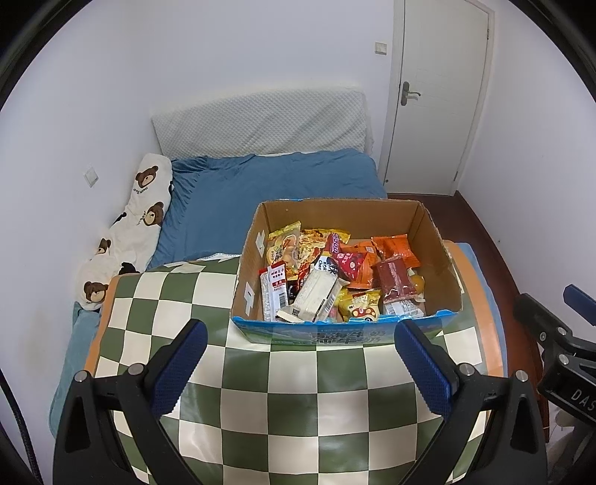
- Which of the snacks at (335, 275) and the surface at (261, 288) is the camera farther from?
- the surface at (261, 288)
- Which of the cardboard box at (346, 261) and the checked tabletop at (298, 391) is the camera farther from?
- the cardboard box
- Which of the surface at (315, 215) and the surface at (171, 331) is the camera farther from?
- the surface at (315, 215)
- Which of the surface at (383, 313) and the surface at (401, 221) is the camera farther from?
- the surface at (401, 221)
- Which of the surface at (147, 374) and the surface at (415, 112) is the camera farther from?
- the surface at (415, 112)
